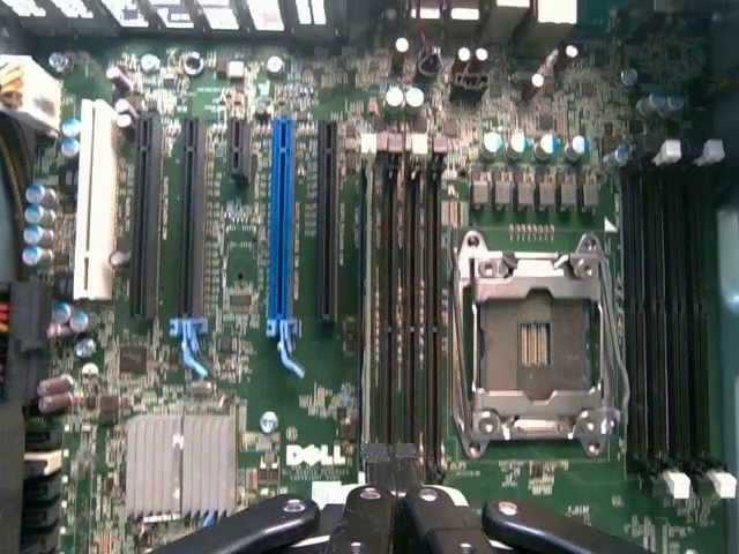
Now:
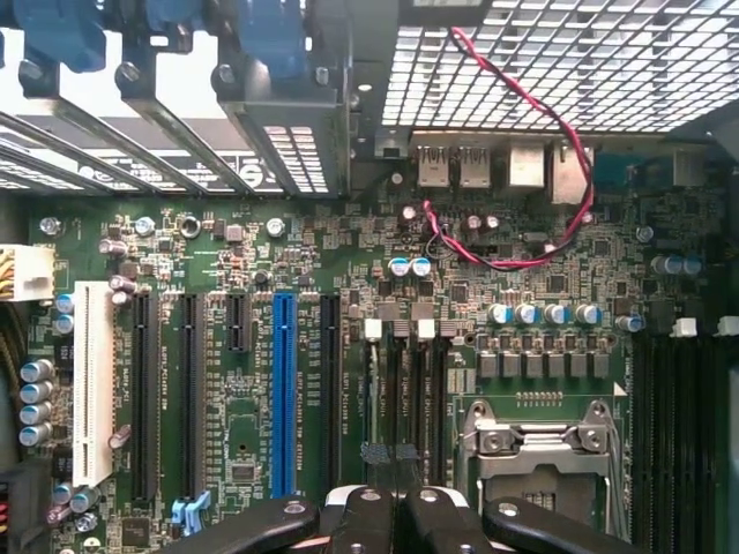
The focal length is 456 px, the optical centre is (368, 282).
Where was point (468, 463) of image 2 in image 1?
[463, 293]
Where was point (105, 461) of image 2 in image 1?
[106, 282]
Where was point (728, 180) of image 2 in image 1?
[708, 27]
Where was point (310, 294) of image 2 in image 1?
[308, 129]
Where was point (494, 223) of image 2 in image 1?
[484, 56]
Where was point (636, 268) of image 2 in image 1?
[622, 110]
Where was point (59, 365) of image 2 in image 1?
[63, 191]
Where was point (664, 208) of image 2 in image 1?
[647, 55]
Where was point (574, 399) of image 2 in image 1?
[565, 234]
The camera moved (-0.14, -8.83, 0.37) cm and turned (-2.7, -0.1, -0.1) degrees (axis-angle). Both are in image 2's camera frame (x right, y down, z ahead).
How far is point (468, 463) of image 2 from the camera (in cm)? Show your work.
In image 1: (463, 293)
Lens distortion: small
Corrected for the turn = (463, 293) rotated by (2.7, 0.1, 0.1) degrees = (464, 272)
Parallax in y = 272 − 463 = -191 px
Pixels from centre = 272 − 282 = -10 px
Depth = (focal length × move down − pixels from centre × move ahead) ÷ parallax = (456 × (-8.83) − (-10) × 0.37) ÷ (-191) = (-4026.48 − (-3.7)) ÷ (-191) = -4022.78 ÷ (-191) = 21.1 cm
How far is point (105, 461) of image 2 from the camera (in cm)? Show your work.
In image 1: (106, 282)
Lens distortion: small
Corrected for the turn = (106, 282) rotated by (2.7, 0.1, 0.1) degrees = (107, 260)
Parallax in y = 260 − 461 = -201 px
Pixels from centre = 260 − 282 = -22 px
Depth = (focal length × move down − pixels from centre × move ahead) ÷ parallax = (456 × (-8.83) − (-22) × 0.37) ÷ (-201) = (-4026.48 − (-8.14)) ÷ (-201) = -4018.34 ÷ (-201) = 20.0 cm
